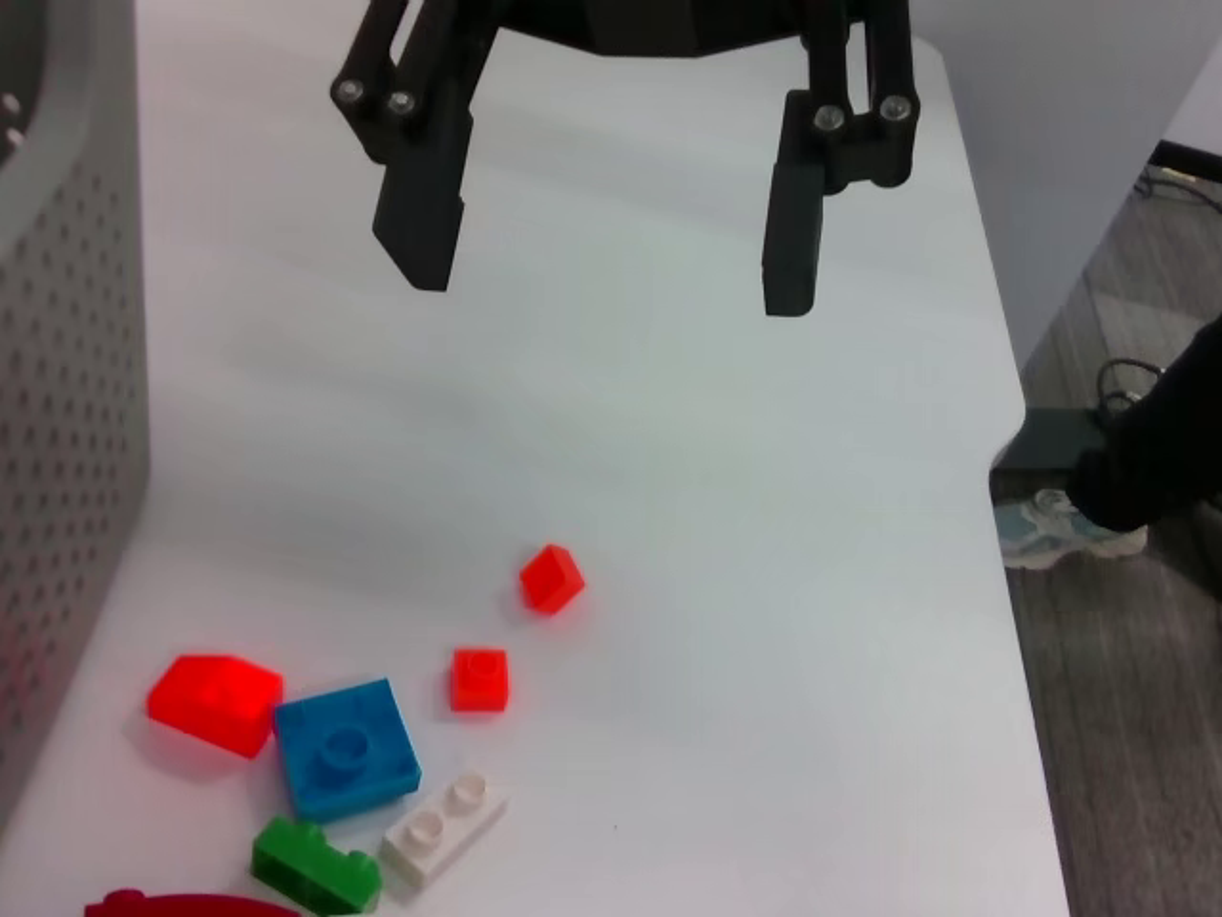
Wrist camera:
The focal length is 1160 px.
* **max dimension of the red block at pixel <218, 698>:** 1.2 inches
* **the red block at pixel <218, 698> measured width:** 0.8 inches
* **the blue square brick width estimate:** 1.3 inches
